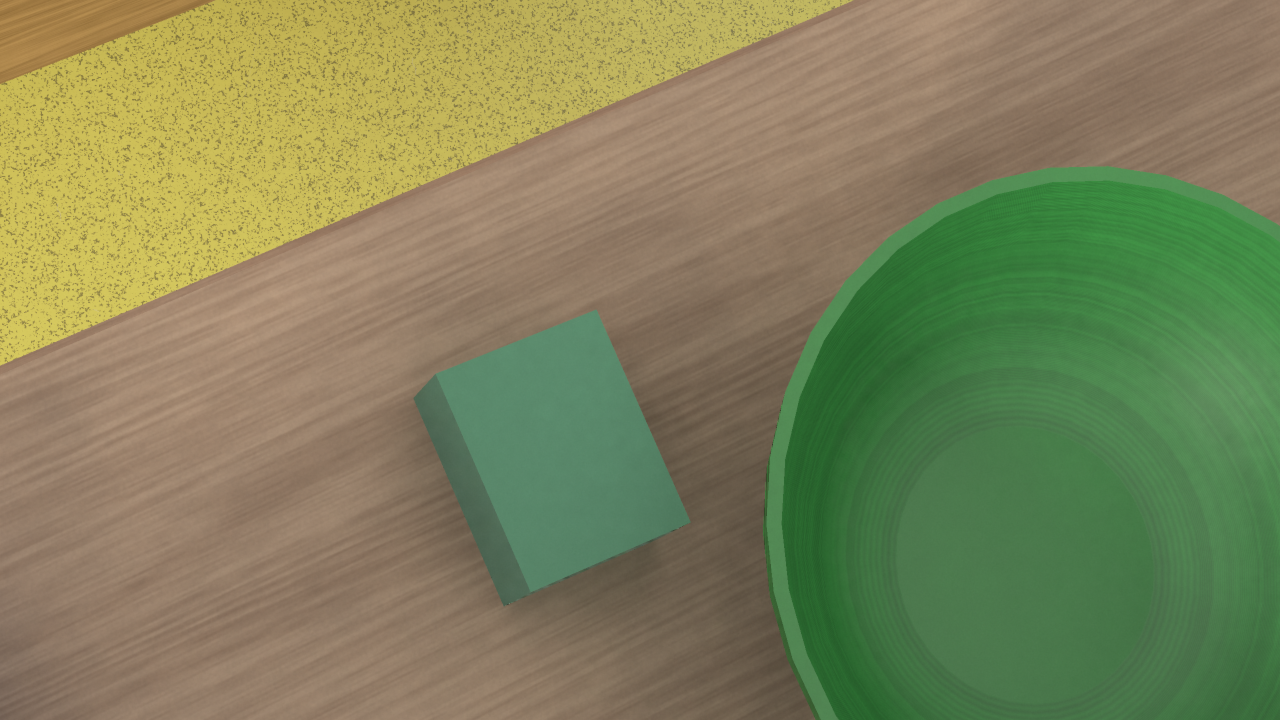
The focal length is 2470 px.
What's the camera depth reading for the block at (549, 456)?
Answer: 48.3 cm
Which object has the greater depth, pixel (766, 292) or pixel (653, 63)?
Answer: pixel (653, 63)
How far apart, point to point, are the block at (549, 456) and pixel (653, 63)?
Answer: 103.8 cm
